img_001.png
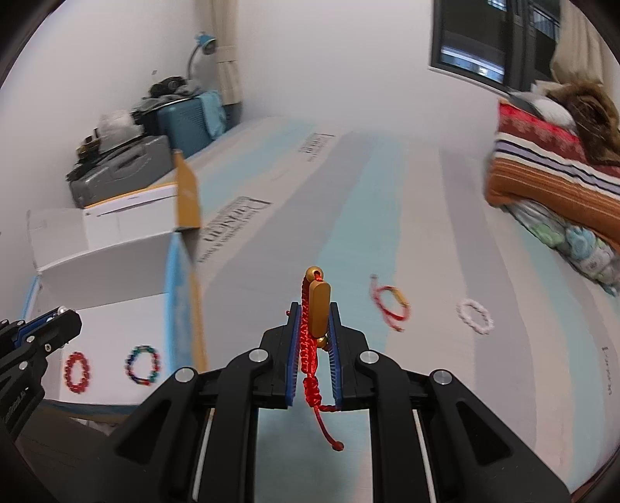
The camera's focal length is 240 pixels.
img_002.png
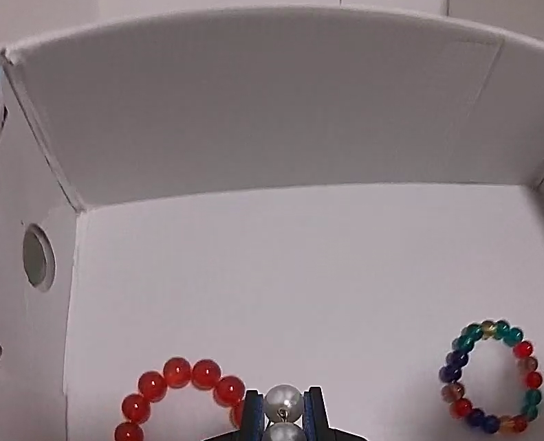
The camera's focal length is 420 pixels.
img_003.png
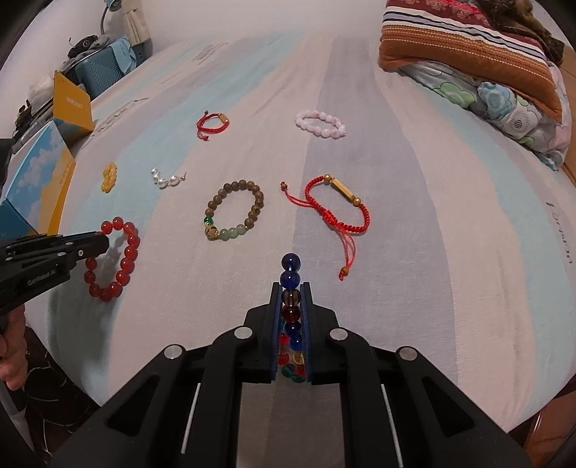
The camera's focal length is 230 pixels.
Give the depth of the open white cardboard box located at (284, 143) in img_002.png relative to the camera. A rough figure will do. 23 cm
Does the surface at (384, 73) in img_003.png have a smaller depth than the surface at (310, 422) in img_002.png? no
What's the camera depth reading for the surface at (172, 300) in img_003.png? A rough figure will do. 16 cm
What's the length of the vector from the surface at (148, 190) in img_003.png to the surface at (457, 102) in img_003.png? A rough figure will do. 83 cm
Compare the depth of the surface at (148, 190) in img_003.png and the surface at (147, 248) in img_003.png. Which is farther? the surface at (148, 190) in img_003.png
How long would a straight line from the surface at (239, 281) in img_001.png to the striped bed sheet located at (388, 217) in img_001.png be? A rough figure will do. 38 cm
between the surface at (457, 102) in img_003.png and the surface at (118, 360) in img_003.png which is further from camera the surface at (457, 102) in img_003.png
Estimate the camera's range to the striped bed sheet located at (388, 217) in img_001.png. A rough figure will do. 57 cm
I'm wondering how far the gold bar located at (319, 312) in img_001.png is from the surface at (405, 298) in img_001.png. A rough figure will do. 31 cm
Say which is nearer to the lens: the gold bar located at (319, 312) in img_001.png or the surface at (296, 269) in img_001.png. the gold bar located at (319, 312) in img_001.png
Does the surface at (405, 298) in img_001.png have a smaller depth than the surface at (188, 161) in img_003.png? no
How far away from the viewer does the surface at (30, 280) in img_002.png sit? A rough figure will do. 17 cm
